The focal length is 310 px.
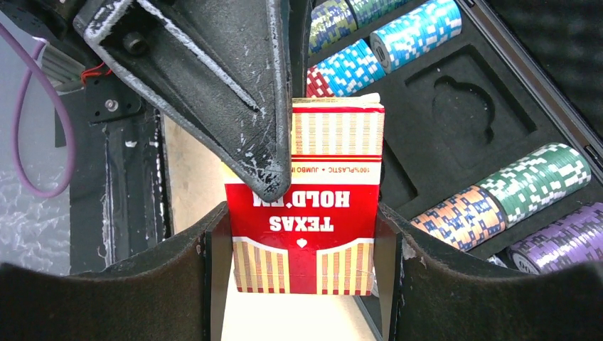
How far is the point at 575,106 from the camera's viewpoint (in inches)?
9.55

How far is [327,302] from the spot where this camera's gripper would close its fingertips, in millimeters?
176

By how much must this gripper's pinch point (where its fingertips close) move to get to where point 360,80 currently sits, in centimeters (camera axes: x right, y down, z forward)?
(4.6, -9.5, 11.0)

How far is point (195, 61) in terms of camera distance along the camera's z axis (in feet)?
0.35

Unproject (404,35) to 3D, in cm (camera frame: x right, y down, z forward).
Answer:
(7.9, -11.5, 25.1)

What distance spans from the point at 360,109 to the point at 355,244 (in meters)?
0.06

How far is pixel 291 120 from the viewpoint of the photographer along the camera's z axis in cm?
11.5

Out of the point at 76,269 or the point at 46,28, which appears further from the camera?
the point at 76,269

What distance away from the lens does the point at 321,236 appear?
13.3 centimetres

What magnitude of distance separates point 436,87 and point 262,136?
0.724 feet

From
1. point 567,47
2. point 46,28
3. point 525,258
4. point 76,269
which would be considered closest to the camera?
point 525,258

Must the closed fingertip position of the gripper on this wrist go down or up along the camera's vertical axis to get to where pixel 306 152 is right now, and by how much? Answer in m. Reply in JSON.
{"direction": "up", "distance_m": 0.024}

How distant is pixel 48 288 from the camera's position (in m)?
0.04

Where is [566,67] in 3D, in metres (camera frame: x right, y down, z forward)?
(0.207, -0.087, 0.243)

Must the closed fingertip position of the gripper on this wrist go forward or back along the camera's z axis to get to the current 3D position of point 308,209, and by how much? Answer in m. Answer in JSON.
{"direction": "back", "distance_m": 0.021}

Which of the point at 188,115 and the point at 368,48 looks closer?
the point at 188,115

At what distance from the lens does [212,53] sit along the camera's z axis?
0.10 meters

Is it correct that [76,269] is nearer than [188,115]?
No

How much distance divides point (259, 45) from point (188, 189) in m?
0.26

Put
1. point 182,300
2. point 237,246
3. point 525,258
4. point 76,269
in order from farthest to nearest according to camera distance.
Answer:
1. point 76,269
2. point 525,258
3. point 237,246
4. point 182,300

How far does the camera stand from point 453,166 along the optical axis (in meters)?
0.24

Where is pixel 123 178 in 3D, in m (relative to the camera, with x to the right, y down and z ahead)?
(-0.205, 0.003, 0.341)

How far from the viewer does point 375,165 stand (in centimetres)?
12.1

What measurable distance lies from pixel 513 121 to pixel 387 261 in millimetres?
213

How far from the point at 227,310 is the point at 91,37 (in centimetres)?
27.3

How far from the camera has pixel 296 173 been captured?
0.12 metres

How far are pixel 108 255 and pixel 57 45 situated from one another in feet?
0.75
